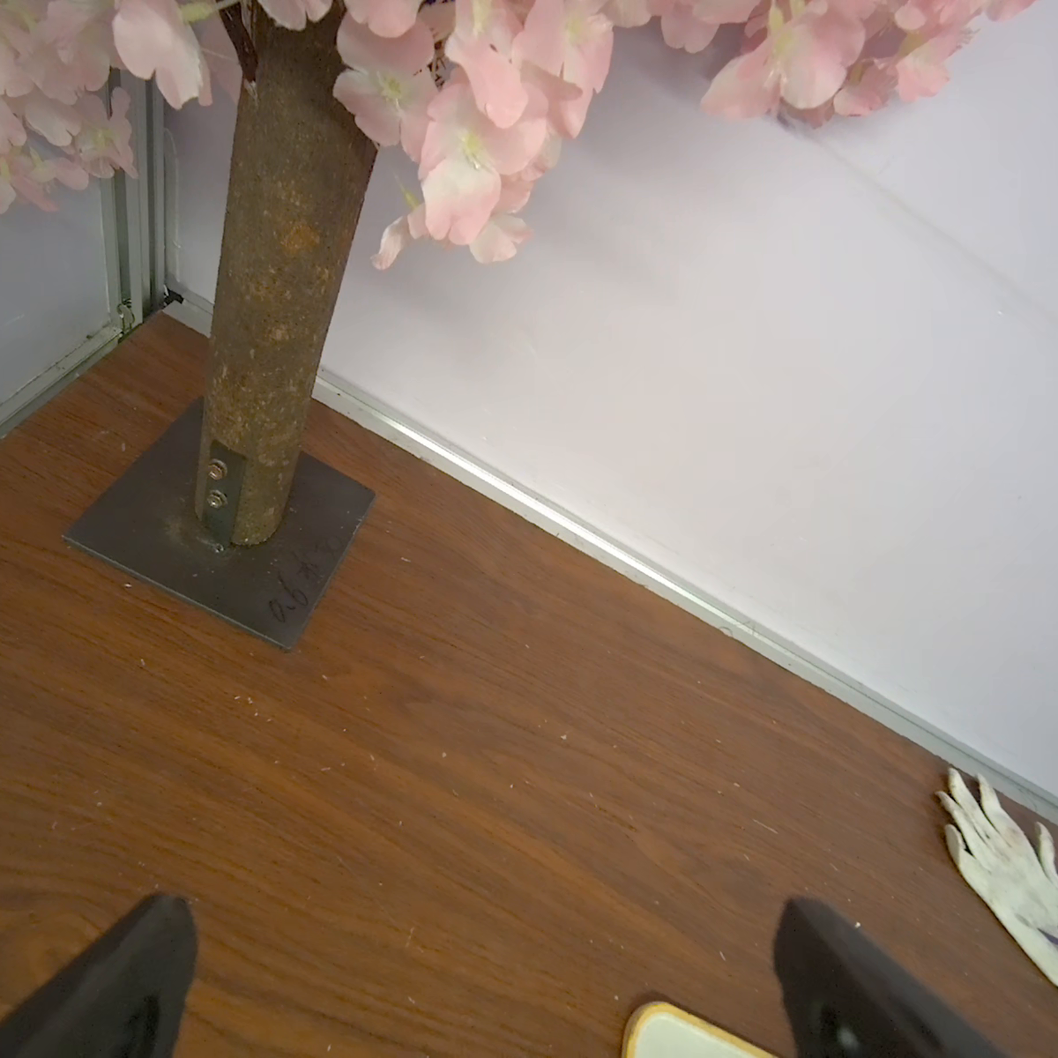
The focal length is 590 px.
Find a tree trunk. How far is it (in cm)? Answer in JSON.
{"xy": [301, 163], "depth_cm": 21.3}
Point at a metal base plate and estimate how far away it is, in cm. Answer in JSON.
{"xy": [261, 585], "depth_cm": 37.8}
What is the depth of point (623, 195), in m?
0.373
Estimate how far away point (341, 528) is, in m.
0.427
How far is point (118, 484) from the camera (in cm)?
37.6
